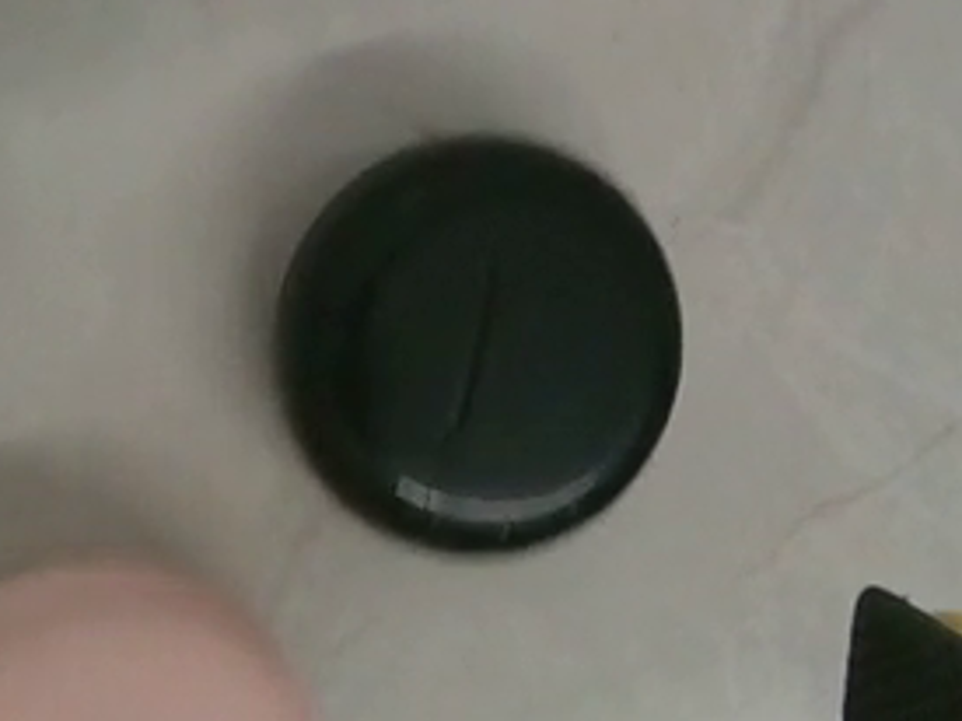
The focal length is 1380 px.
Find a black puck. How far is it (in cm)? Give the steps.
Position in the image: (481, 309)
Edge pixels: (479, 138), (479, 547)
Size in pixels = 547 - 138 = 409 px
True size ≈ 4.6 cm
Depth = focal length · true size / size in pixels = 1380 · 4.6 / 409 = 15.5 cm
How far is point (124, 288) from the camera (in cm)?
15.8
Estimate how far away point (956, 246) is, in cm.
20.0
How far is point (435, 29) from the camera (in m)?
0.172
